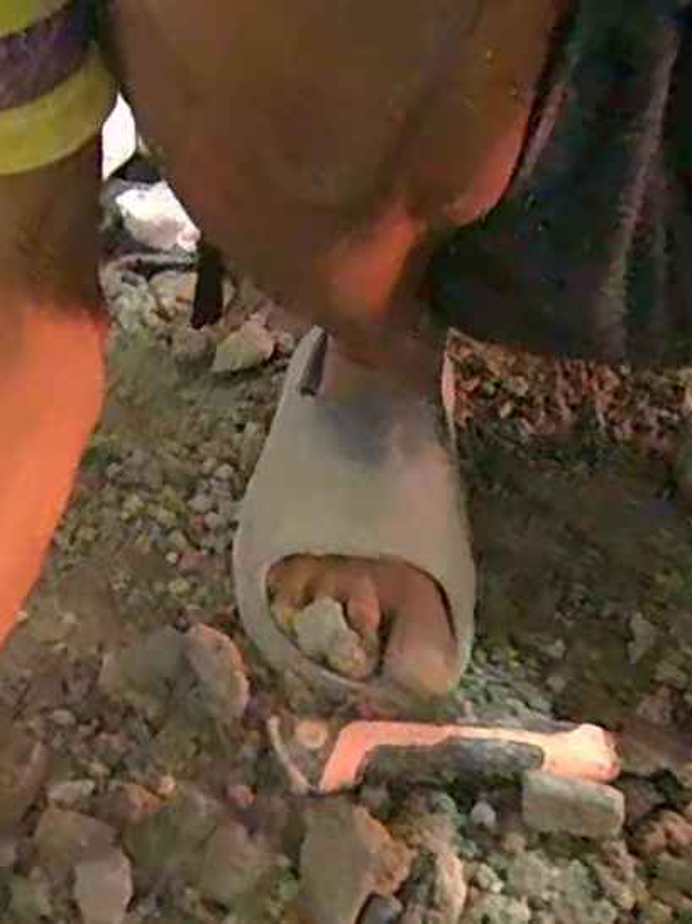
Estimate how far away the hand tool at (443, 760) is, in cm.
43.1
